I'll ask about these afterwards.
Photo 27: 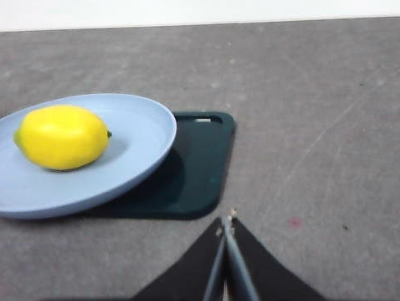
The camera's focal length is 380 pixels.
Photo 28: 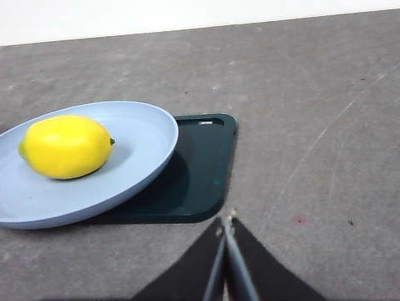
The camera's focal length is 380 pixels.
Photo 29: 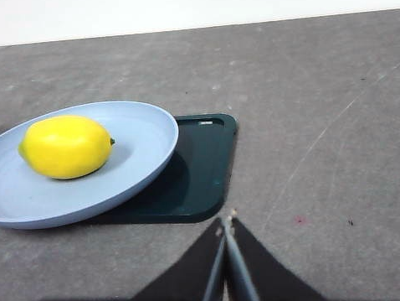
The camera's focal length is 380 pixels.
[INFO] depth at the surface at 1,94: 59.0 cm
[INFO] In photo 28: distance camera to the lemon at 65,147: 33.3 cm
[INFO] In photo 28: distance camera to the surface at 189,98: 48.8 cm
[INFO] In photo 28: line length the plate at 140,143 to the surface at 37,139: 9.5 cm
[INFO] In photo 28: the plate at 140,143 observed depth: 39.0 cm
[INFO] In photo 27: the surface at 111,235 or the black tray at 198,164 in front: the surface at 111,235
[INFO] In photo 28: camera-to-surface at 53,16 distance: 76.8 cm
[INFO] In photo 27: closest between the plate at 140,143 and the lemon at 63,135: the lemon
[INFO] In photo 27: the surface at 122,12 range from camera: 74.8 cm
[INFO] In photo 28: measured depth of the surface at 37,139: 33.3 cm
